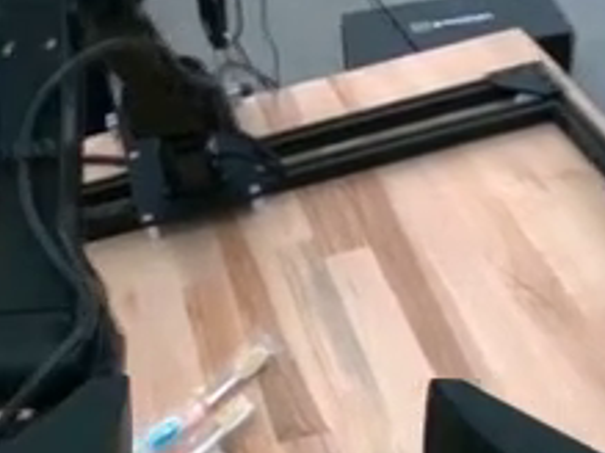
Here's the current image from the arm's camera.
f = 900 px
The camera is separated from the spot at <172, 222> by 88.2 centimetres.
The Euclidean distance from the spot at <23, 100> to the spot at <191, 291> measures 38.0 centimetres.
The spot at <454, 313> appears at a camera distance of 75.9 centimetres.
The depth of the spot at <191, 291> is 80.6 centimetres.
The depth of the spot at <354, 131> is 94.2 centimetres.
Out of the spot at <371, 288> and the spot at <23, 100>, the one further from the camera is the spot at <371, 288>.
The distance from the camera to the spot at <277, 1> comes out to 302.4 centimetres.
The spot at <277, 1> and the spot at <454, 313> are 241.9 centimetres apart.
